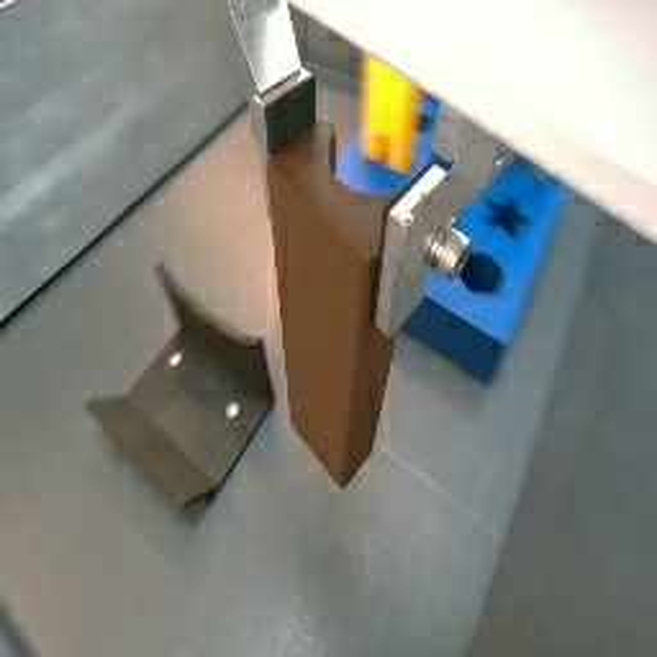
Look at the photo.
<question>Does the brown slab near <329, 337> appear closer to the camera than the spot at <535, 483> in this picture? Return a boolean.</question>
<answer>True</answer>
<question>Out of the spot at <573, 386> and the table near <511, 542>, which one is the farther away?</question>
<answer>The spot at <573, 386>.</answer>
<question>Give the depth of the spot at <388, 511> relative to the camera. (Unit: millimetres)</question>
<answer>Roughly 322 mm.</answer>
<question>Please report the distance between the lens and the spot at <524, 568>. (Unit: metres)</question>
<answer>Roughly 0.277 m.</answer>
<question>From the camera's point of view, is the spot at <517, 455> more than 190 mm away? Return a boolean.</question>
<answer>True</answer>
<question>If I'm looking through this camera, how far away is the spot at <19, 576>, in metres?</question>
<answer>Roughly 0.312 m.</answer>
